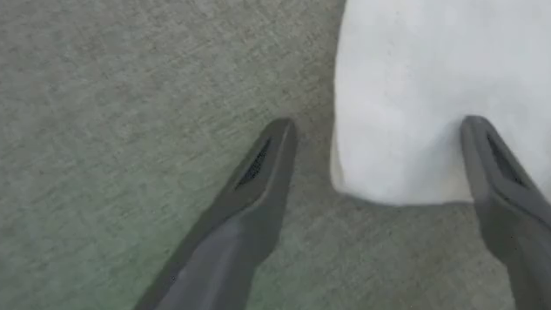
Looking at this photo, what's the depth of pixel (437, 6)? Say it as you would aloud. ten centimetres
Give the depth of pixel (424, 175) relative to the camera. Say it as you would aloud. ten centimetres
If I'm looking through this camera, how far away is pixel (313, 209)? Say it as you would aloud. eleven centimetres
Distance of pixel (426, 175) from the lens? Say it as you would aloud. ten centimetres
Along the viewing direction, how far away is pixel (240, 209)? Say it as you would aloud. eight centimetres
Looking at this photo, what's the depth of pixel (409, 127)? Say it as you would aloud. ten centimetres
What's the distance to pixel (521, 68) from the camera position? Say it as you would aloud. ten centimetres
